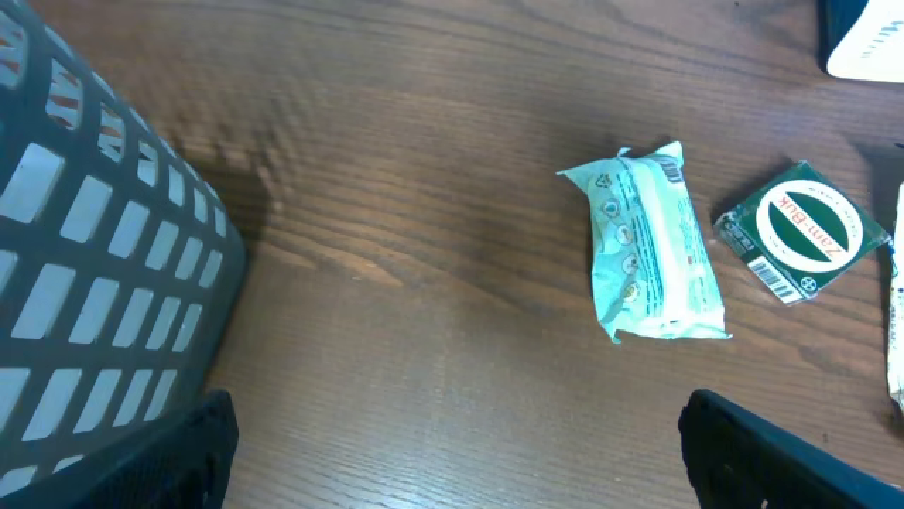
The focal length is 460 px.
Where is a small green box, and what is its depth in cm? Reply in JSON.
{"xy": [798, 232], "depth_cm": 26.0}
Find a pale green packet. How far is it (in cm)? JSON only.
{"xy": [657, 299], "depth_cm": 24.7}
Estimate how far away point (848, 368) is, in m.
0.261
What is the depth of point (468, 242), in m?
0.304
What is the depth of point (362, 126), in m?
0.336
